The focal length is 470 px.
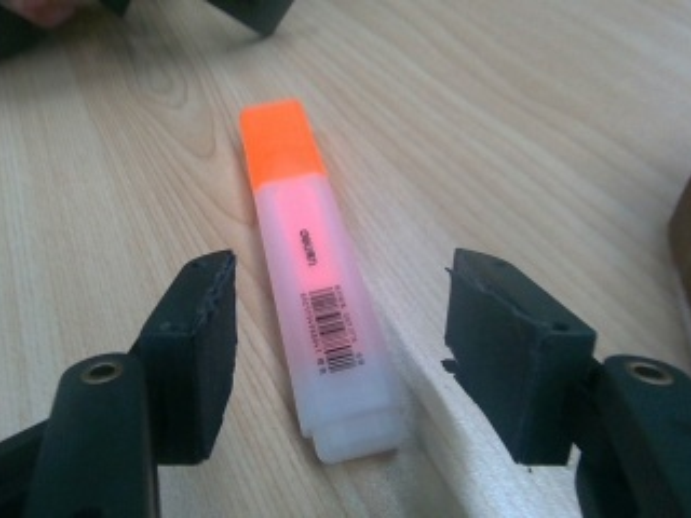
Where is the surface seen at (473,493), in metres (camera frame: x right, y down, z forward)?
(0.029, 0.053, 0.109)

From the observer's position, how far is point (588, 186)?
0.537 ft

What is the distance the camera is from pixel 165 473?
0.111m

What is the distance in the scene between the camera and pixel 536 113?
0.186 m

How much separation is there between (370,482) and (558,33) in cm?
20.8

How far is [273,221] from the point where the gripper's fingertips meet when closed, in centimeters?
3.7

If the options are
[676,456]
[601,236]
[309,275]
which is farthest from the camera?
[601,236]

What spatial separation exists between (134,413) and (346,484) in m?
0.068

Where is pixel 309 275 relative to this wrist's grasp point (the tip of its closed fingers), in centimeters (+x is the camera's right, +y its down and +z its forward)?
(-0.8, -0.2, 1.3)

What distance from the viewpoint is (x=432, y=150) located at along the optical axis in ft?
0.577

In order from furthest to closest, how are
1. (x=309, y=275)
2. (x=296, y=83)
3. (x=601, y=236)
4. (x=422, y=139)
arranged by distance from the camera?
(x=296, y=83), (x=422, y=139), (x=601, y=236), (x=309, y=275)

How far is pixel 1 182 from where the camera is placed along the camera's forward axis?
6.73 inches

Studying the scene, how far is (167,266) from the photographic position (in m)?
0.147

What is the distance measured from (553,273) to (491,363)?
0.071m

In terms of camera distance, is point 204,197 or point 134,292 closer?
point 134,292

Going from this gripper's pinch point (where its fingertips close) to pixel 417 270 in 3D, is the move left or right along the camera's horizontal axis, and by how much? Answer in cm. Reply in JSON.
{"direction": "right", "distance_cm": 2.3}

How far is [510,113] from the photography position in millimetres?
187

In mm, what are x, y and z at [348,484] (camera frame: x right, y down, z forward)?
(1, 53, 110)

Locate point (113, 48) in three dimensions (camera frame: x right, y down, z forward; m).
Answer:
(-0.117, -0.106, 0.225)

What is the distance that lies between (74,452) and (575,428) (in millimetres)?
69

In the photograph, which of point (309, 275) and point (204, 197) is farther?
point (204, 197)

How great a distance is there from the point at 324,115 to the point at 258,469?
0.134m

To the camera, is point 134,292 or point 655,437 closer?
point 655,437

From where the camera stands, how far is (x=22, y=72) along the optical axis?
8.50 inches

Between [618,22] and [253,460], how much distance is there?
239 mm

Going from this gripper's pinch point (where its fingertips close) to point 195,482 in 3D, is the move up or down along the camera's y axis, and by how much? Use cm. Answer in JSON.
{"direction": "down", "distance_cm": 4.7}

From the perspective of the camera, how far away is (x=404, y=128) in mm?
183
